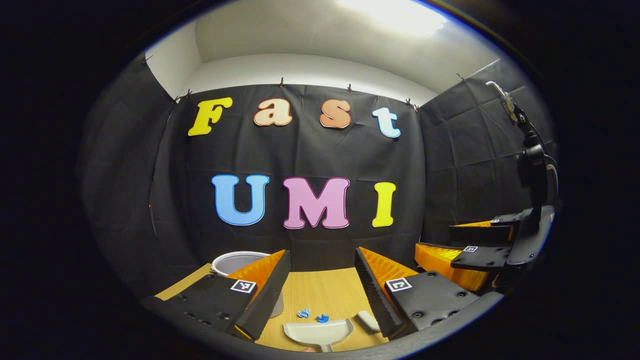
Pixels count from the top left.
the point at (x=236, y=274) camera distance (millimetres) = 82
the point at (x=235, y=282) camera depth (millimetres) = 63
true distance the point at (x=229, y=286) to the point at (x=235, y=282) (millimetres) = 5
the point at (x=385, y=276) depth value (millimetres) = 80
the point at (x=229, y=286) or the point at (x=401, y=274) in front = point at (x=229, y=286)
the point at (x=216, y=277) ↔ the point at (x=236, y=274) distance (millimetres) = 20
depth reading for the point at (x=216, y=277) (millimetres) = 63
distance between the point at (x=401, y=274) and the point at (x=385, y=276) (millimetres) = 12
